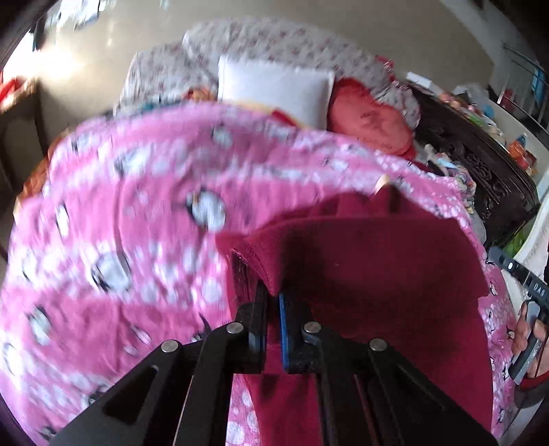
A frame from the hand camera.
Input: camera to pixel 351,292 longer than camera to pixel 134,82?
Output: no
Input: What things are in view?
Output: Bed, patterned pink bedding, pillows, dark red cloth, cluttered dark furniture, gripper
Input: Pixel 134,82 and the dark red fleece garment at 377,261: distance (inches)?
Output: 36 inches
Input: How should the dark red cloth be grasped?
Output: Pinch a fold gently and lift slowly
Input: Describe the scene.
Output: A gripper with two dark fingers is over a bed with pink patterned bedding, where a dark red cloth is draped near the edge. White and red pillows or cushions are at the far end. Dark furniture with assorted small items on it stands to the right, and part of a hand is visible at the right edge.
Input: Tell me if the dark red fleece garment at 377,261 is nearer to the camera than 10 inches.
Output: yes
